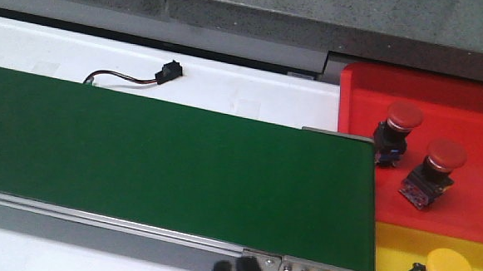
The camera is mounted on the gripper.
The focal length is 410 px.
**The red dome-capped push button @ column 405, row 116 width?**
Best guess: 3.7 centimetres.

**Say the depth of the red tray @ column 460, row 110.**
Approximately 56.0 centimetres.

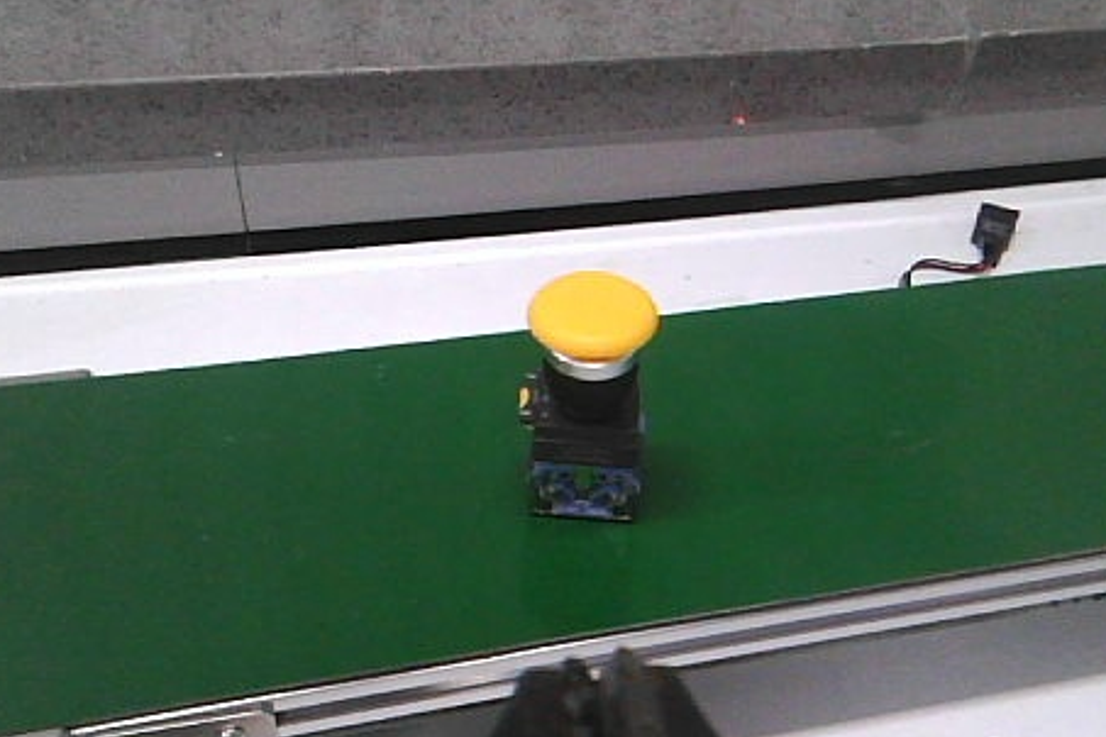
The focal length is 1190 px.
**The yellow button @ column 584, row 316 width?**
Best guess: 3.6 centimetres.

**Say the depth of the yellow button @ column 584, row 316.**
Approximately 33.4 centimetres.

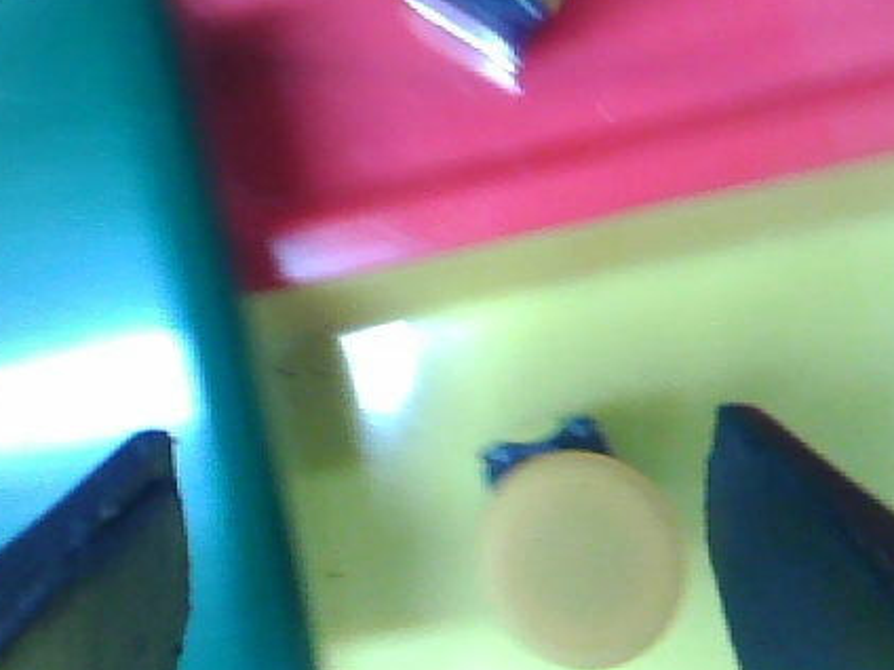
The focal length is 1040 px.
**Say the depth of the yellow button @ column 582, row 550.**
Approximately 18.9 centimetres.

